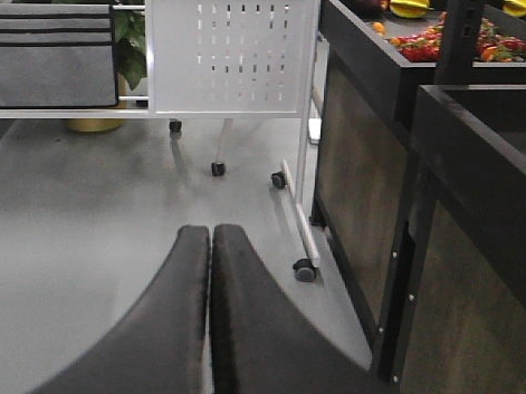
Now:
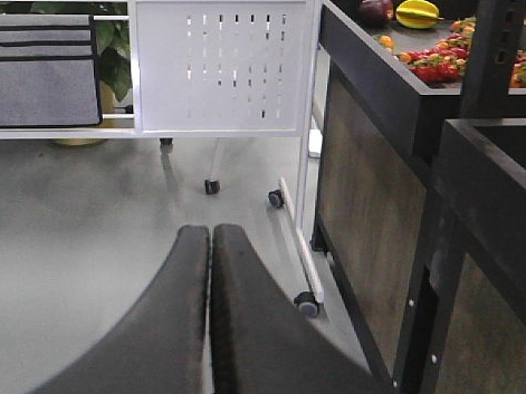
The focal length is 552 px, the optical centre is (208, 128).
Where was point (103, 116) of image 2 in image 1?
[119, 98]
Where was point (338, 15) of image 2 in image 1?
[337, 5]
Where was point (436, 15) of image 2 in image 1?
[426, 5]
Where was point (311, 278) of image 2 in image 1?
[308, 247]
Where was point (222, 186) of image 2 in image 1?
[228, 169]
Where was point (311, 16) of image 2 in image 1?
[311, 6]
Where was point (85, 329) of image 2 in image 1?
[103, 290]
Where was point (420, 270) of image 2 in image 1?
[402, 224]
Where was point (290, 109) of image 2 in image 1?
[292, 93]
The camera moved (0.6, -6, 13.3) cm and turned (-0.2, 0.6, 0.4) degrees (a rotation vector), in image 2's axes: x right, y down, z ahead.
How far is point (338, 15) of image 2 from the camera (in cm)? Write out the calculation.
In image 1: (337, 5)
Lens distortion: small
Corrected for the turn = (337, 5) rotated by (0.2, -0.6, -0.4) degrees = (330, 2)
Parallax in y = 2 - 15 = -13 px
Pixels from centre = 2 - 128 = -126 px
Depth = (focal length · move down - pixels from centre · move ahead) / parallax = (552 · (-6) - (-126) · 13.3) / (-13) = (-3312 - (-1675.8)) / (-13) = -1636.2 / (-13) = 125.9 cm
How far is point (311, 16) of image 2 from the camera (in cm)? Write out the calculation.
In image 1: (311, 6)
Lens distortion: small
Corrected for the turn = (311, 6) rotated by (0.2, -0.6, -0.4) degrees = (304, 4)
Parallax in y = 4 - 16 = -12 px
Pixels from centre = 4 - 128 = -124 px
Depth = (focal length · move down - pixels from centre · move ahead) / parallax = (552 · (-6) - (-124) · 13.3) / (-12) = (-3312 - (-1649.2)) / (-12) = -1662.8 / (-12) = 138.6 cm
